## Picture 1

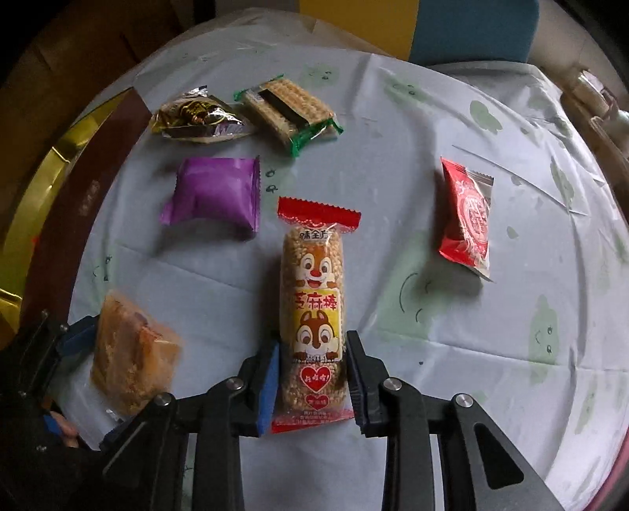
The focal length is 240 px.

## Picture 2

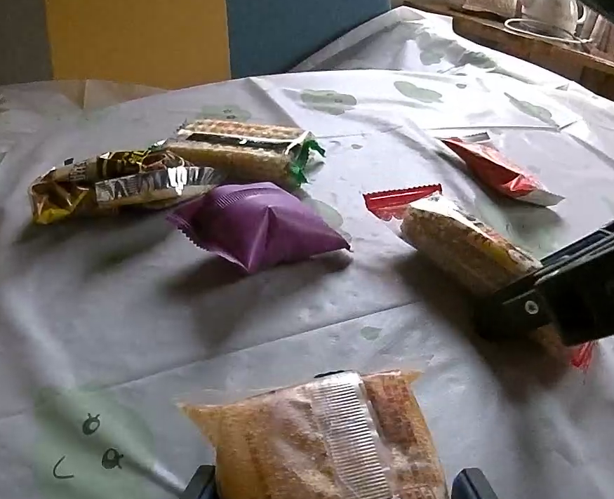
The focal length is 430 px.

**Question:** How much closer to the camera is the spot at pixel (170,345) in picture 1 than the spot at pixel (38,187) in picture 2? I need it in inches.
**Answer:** 4 inches.

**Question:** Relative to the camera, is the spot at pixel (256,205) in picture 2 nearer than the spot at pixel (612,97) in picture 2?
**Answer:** Yes.

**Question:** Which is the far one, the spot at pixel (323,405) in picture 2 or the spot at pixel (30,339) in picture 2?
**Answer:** The spot at pixel (30,339) in picture 2.

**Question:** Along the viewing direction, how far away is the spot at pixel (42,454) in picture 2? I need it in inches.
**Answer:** About 5 inches.

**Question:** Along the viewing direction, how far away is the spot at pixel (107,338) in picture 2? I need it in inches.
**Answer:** About 6 inches.

